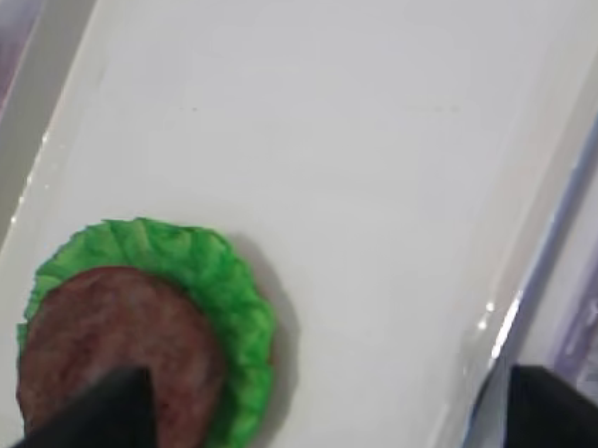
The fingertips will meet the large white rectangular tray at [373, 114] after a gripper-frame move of 0.020 m to the right, 0.019 m up and 0.203 m forward.
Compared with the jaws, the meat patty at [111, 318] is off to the left.
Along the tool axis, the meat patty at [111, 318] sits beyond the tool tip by 0.146 m.
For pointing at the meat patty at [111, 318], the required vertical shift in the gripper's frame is down.
